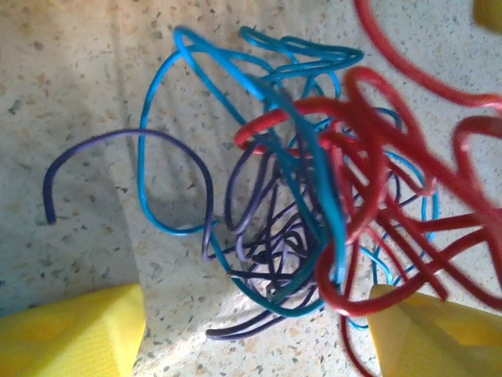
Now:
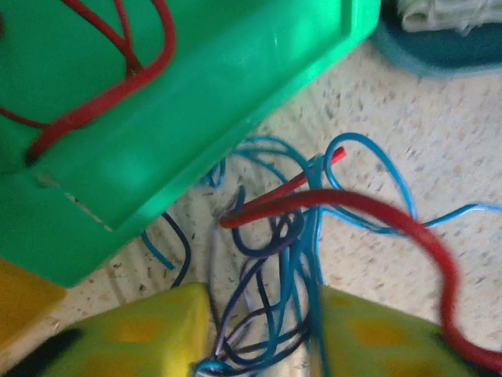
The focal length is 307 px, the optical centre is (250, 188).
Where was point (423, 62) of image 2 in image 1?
out of view
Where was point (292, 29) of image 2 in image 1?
out of view
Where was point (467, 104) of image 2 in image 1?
out of view
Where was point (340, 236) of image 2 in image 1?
[428, 46]
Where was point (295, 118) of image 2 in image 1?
out of view
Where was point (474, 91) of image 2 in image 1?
out of view
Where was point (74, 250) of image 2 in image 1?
out of view
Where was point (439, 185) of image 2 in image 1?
[477, 54]
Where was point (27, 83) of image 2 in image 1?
out of view
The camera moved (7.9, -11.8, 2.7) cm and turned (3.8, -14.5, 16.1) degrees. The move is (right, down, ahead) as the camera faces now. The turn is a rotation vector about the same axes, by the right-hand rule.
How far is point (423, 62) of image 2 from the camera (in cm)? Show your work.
In image 1: out of view, so can't triangulate
Estimated depth ≈ 12.7 cm
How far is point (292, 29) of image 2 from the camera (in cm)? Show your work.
In image 1: out of view, so can't triangulate
Estimated depth ≈ 7.9 cm
